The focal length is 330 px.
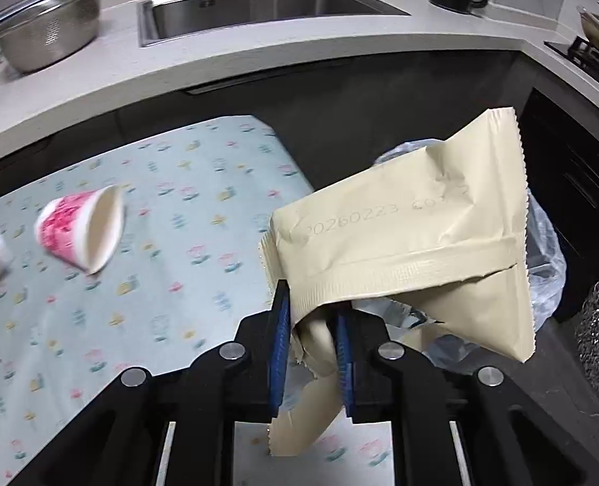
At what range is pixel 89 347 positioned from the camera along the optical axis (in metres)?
0.229

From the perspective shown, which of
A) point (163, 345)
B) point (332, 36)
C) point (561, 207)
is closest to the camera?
point (163, 345)

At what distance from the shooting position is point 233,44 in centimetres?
41.3

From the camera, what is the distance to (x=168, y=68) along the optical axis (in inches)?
14.72

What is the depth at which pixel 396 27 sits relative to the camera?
19.85 inches

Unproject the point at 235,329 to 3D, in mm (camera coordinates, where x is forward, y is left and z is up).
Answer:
(249, 51, -69)

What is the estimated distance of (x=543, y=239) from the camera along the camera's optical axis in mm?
314

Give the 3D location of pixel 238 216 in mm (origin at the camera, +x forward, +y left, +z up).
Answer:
(313, 59, 25)

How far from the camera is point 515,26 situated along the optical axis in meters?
0.707

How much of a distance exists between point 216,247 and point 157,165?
5.63 inches

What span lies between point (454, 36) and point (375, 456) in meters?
0.734

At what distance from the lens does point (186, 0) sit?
0.661 meters

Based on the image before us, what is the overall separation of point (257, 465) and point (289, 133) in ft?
1.758

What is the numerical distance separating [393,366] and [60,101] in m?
0.487

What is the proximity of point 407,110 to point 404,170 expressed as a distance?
66.5 centimetres

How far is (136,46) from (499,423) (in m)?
0.606

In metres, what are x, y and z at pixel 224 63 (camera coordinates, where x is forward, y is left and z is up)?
(0.406, 0.110, 0.252)

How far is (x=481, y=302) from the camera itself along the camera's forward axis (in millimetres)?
96

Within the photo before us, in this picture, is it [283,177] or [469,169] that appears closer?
[469,169]

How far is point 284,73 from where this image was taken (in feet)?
1.528

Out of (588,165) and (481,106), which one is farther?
(481,106)

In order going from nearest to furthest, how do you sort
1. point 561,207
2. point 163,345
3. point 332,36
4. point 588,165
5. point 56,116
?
point 163,345, point 56,116, point 332,36, point 588,165, point 561,207

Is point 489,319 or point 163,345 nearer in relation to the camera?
point 489,319
